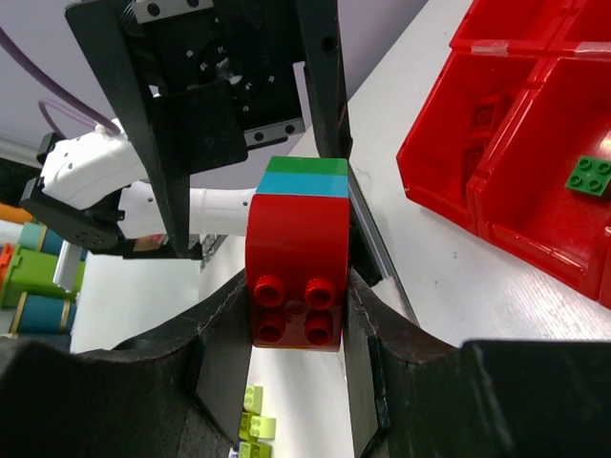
[request] i need the depth for the surface at [151, 159]
(Unit: millimetres)
[reply] approximately 176 millimetres
[request] Looking at this photo, what's the depth of the surface at [552, 322], in millimetres?
[reply] approximately 343 millimetres
[request] Say how far the surface at [271, 434] is from the surface at [98, 263]. (Unit: millimetres)
[reply] approximately 2143 millimetres
[request] The surface at [394, 275] or the surface at [243, 129]: which one is nearer the camera?
[reply] the surface at [243, 129]
[request] the depth at the surface at [271, 434], in millimetres?
[reply] approximately 641 millimetres
